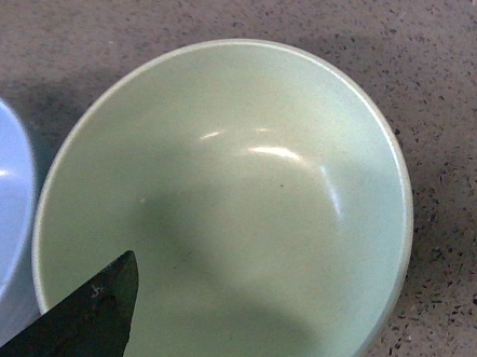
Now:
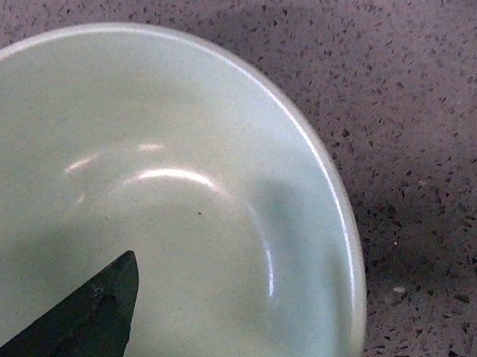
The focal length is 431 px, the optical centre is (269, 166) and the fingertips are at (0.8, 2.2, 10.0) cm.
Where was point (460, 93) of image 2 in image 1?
out of view
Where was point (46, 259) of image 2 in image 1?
[164, 213]
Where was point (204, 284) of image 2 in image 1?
[283, 238]
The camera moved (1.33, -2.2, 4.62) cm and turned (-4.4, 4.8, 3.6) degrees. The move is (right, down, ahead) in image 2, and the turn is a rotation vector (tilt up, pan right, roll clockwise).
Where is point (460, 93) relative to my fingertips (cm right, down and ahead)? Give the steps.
Match in image 1: out of view, so can't triangulate
Estimated depth ≈ 14.6 cm
Right of the camera = (x - centre x) × depth / focal length = (460 - 269) × 14.6 / 431 = 6.5 cm
Down from the camera = (y - centre y) × depth / focal length = (93 - 166) × 14.6 / 431 = -2.5 cm
Offset = (right, down, depth) - fingertips = (6.5, -2.5, 14.6) - (0.8, 2.2, 10.0) = (5.7, -4.7, 4.6) cm
Between the fingers? no
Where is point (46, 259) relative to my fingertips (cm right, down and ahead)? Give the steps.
Match in image 1: (164, 213)
Lens distortion: small
Without the rotation = (164, 213) rotated by (4.4, -4.8, -3.6) degrees = (128, 188)
Parallax in x = 128 - 46 = 82 px
Pixels from centre = 128 - 269 = -141 px
Depth = (focal length × move right - pixels from centre × move ahead) / parallax = (431 × 1.33 - (-141) × 4.62) / 82 = (573.23 - (-651.42)) / 82 = 1224.65 / 82 = 14.9 cm
Right of the camera = (x - centre x) × depth / focal length = (46 - 269) × 14.9 / 431 = -7.7 cm
Down from the camera = (y - centre y) × depth / focal length = (259 - 166) × 14.9 / 431 = 3.2 cm
Offset = (right, down, depth) - fingertips = (-7.7, 3.2, 14.9) - (0.8, 2.2, 10.0) = (-8.5, 1.0, 4.9) cm
Between the fingers? no
